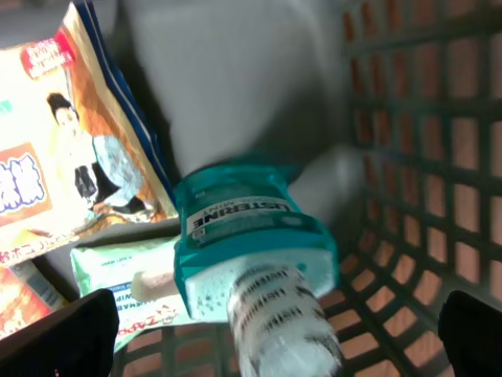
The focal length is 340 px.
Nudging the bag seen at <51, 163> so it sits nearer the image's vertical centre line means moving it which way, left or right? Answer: right
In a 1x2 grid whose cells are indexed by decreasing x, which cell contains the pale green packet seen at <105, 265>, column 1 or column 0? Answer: column 1
